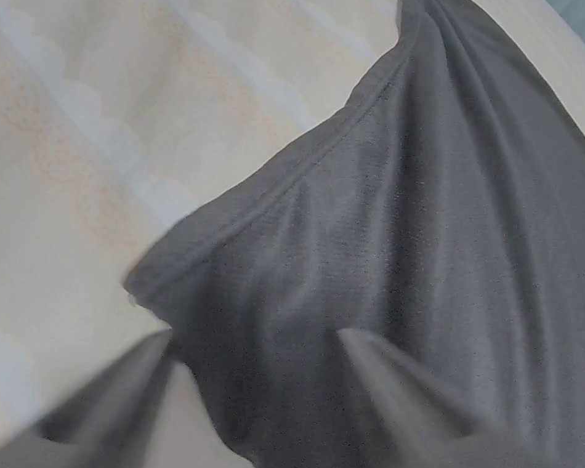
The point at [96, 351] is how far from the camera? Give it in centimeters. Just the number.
8.5
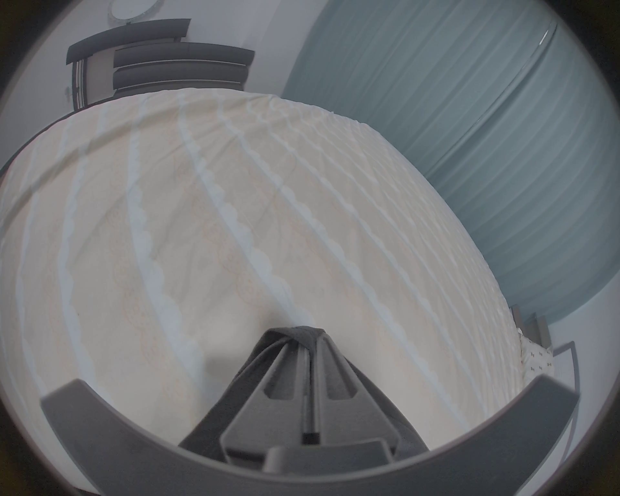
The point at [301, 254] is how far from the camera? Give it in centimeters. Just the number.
15.3
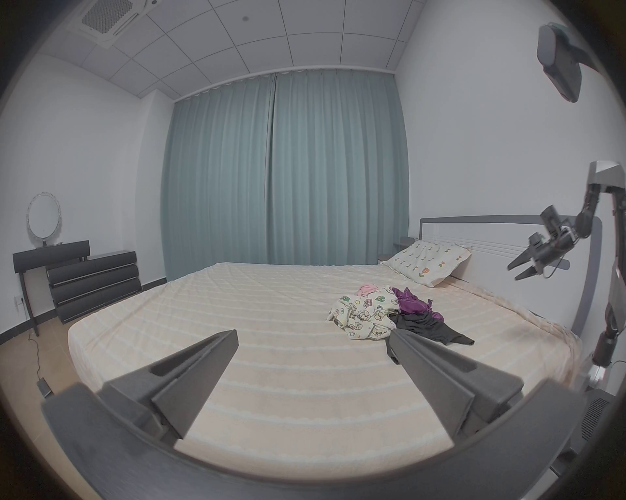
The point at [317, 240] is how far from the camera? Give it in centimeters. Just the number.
185.6
